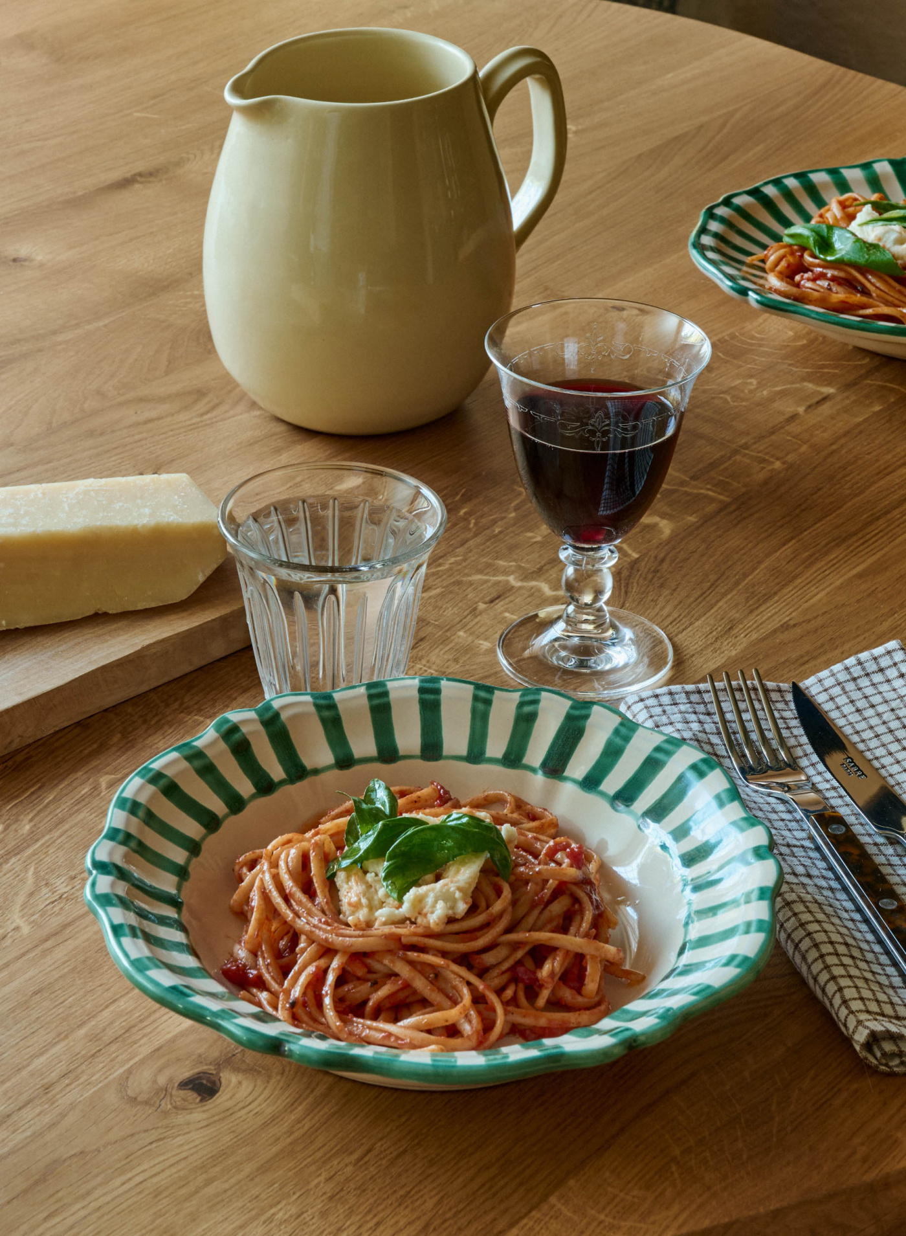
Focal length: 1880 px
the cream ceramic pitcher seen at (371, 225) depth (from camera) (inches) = 34.0
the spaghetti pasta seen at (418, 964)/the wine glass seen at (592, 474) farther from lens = wine glass
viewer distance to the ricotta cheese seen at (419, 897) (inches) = 25.3
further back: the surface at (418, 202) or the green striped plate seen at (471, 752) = surface at (418, 202)
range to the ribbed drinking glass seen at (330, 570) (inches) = 28.5
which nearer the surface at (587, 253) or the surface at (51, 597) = surface at (51, 597)
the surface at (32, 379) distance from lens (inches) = 39.3
